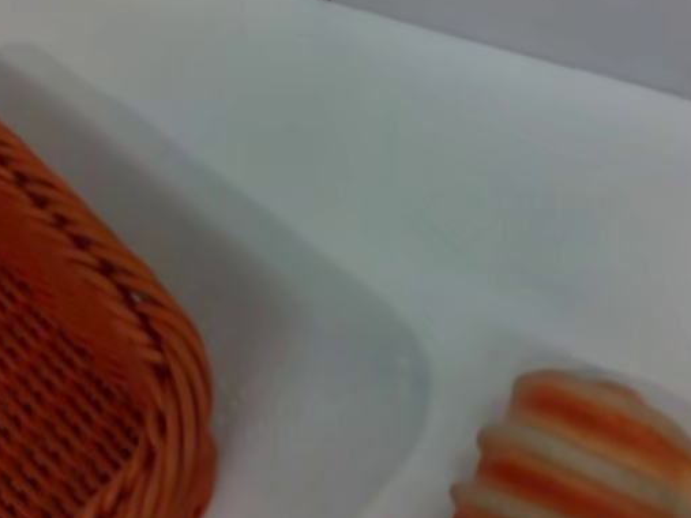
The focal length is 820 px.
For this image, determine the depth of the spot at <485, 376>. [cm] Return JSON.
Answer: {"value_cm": 23.1}
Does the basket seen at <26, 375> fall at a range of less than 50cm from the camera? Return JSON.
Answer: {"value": true}
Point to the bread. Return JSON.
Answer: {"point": [579, 476]}
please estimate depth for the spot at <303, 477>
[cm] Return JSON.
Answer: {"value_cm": 23.3}
